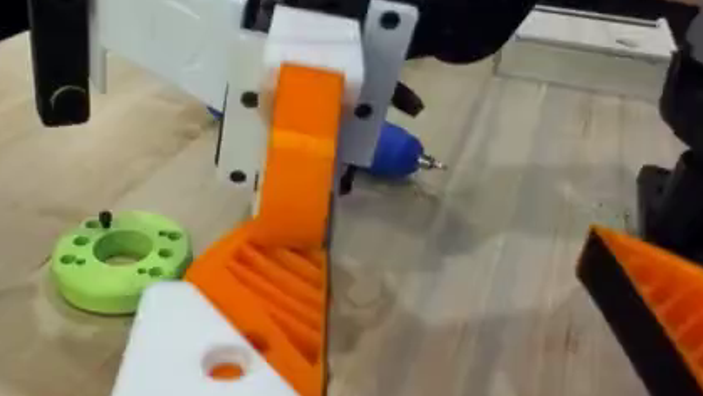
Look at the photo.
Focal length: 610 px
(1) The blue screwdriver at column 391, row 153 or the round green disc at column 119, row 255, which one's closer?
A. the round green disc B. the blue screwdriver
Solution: A. the round green disc
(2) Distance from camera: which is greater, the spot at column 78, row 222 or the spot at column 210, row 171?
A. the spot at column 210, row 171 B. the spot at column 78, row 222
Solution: A. the spot at column 210, row 171
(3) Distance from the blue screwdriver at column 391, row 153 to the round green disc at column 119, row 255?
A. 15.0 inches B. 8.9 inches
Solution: B. 8.9 inches
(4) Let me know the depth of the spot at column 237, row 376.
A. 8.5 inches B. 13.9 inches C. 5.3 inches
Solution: C. 5.3 inches
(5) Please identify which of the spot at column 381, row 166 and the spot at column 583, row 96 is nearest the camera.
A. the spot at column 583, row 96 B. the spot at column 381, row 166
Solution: B. the spot at column 381, row 166
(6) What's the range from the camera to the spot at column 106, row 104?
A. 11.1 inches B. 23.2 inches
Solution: B. 23.2 inches
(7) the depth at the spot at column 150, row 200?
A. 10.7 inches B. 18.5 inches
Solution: B. 18.5 inches
